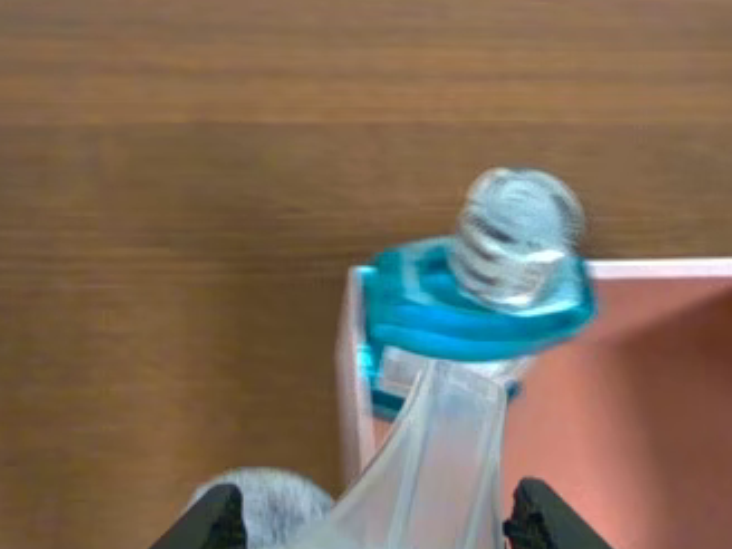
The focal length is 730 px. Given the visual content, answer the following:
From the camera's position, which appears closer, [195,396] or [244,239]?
[195,396]

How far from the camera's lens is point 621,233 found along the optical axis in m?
0.412

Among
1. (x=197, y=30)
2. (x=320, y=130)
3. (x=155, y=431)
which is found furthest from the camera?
(x=197, y=30)

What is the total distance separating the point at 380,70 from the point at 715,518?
1.021ft

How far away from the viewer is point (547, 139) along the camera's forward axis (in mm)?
439

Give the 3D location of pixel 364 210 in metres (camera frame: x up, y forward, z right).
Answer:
(0.035, 0.404, 0.000)

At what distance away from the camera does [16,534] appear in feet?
1.030

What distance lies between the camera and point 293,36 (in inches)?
18.11

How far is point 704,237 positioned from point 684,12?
0.619 ft

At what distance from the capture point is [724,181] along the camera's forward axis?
43.5 centimetres

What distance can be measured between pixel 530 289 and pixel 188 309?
0.210 m

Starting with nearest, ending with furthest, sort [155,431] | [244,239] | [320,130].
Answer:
[155,431]
[244,239]
[320,130]

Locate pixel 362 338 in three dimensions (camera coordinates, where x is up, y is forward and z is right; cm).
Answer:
(-2.3, 26.9, -0.1)

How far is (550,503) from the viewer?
0.084 m

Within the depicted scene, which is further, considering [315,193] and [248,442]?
[315,193]

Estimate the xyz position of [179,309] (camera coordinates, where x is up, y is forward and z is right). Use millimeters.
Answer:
(-17, 368, -94)

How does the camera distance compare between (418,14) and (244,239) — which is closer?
(244,239)

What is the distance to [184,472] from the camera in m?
0.331

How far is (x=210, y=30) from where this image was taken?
457 mm

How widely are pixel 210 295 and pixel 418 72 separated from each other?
19.6 cm

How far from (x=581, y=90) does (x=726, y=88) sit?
4.03 inches

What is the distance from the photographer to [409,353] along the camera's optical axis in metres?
0.259

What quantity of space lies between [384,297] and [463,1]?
1.044 ft
